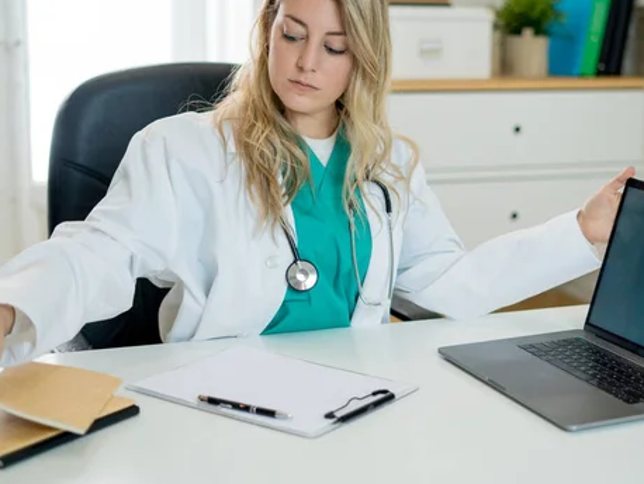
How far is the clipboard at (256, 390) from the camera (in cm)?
117.0
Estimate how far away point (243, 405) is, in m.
1.104
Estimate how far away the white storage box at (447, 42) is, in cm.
286.5
